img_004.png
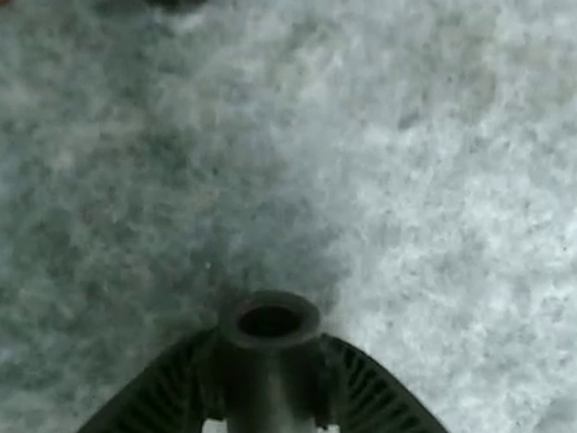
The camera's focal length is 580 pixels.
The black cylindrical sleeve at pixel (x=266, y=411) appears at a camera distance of 10.4 cm.
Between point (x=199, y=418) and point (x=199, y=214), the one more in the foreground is point (x=199, y=418).
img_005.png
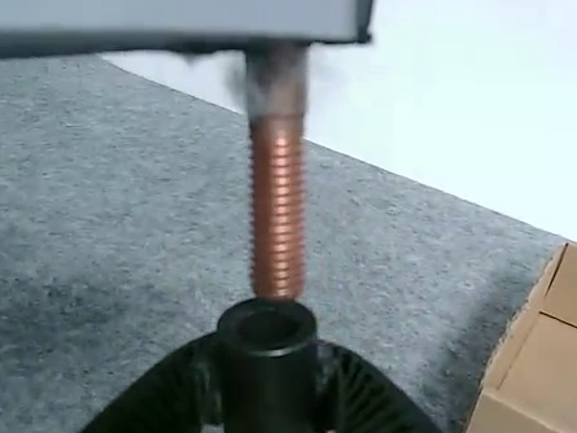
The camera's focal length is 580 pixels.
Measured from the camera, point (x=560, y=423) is 27.8 cm away.
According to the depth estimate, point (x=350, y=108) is 51.8 cm from the camera.
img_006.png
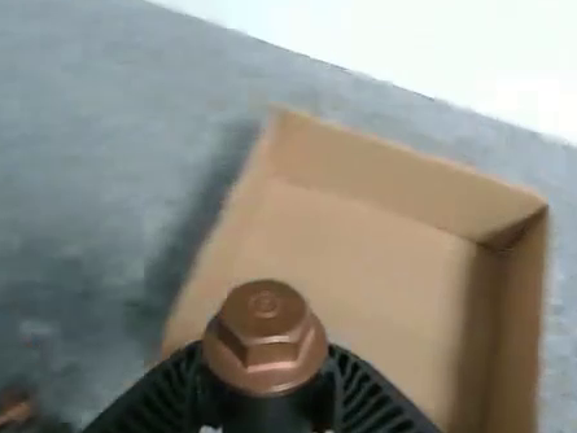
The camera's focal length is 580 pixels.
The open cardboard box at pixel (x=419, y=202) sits 32.5 cm from the camera.
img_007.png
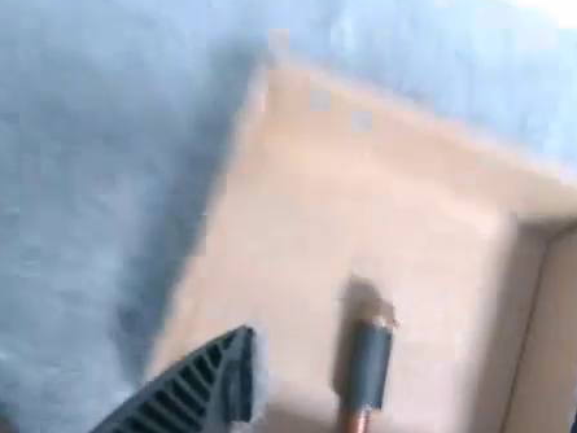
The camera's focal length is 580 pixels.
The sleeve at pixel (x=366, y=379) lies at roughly 23.8 cm from the camera.
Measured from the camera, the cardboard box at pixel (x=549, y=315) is 25.4 cm away.
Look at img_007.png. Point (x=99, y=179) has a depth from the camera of 26.2 cm.
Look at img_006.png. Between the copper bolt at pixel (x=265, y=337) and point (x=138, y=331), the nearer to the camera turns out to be the copper bolt at pixel (x=265, y=337).
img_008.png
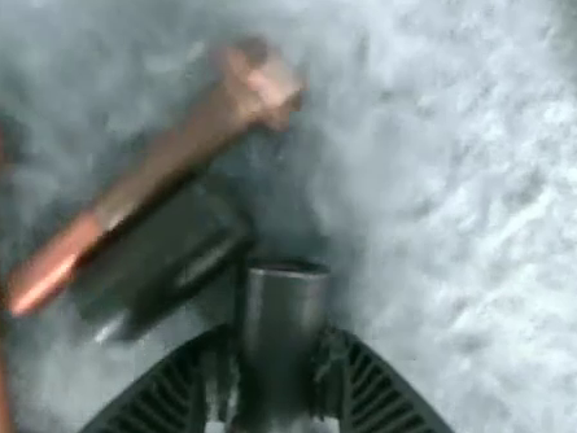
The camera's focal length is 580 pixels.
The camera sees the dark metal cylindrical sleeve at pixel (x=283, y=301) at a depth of 10.9 cm.
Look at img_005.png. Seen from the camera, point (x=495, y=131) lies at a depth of 45.1 cm.
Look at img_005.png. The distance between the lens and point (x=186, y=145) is 50.8 cm.
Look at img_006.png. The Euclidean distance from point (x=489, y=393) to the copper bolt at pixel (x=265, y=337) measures 21.9 cm.
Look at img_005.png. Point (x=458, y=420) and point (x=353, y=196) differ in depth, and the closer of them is point (x=458, y=420).
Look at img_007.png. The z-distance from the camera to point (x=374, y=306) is 26.0 cm.
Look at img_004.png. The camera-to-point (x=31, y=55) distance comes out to 13.2 cm.
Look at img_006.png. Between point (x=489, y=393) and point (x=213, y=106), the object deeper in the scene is point (x=213, y=106).
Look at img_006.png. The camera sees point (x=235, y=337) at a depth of 10.2 cm.
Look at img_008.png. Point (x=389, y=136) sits 12.3 cm from the camera.
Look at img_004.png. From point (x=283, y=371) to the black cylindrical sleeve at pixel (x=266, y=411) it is 0.9 cm.
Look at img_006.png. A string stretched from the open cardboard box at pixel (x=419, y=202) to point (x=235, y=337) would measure 23.9 cm.
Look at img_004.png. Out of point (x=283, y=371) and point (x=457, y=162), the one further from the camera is point (x=457, y=162).
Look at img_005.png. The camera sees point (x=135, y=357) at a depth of 28.7 cm.
